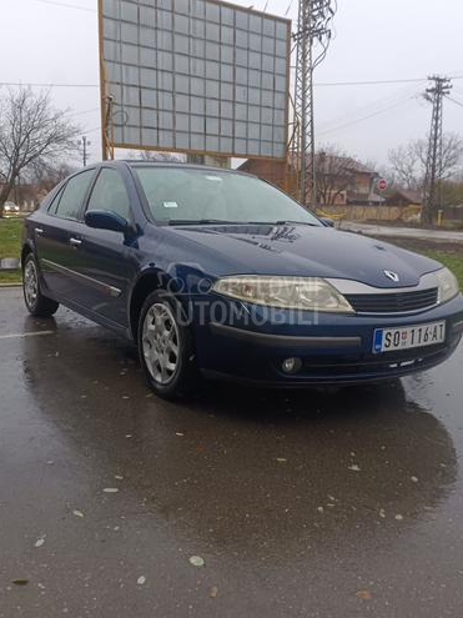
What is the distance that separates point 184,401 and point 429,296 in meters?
1.68

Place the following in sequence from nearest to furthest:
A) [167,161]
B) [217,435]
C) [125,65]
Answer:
[217,435]
[167,161]
[125,65]

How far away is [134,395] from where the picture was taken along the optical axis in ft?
13.0

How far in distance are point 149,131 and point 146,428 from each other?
1726 cm

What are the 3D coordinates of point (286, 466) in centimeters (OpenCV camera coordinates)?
(28, 80, 299)

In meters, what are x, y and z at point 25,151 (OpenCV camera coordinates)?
(-12.91, -9.87, 36.56)

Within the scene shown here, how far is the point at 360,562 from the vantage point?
2.25m

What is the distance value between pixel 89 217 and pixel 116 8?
53.9 ft

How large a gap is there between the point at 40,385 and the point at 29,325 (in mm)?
2035

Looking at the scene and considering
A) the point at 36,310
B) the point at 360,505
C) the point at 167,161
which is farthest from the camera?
the point at 36,310

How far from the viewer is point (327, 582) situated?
83.5 inches

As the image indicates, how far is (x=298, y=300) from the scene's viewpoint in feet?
10.5

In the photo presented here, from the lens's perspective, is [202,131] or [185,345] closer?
[185,345]

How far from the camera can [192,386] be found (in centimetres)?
362

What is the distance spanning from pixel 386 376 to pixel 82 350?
2.76 m

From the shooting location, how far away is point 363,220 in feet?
159

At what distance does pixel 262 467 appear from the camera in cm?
297

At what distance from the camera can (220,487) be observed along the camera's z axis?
2.77 metres

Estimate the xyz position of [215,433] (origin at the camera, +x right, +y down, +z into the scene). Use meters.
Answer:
(-0.09, 0.71, 3.34)

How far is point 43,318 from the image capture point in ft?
20.8

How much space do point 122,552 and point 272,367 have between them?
1.30 meters

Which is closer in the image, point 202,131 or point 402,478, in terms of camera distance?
point 402,478

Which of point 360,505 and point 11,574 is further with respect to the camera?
point 360,505
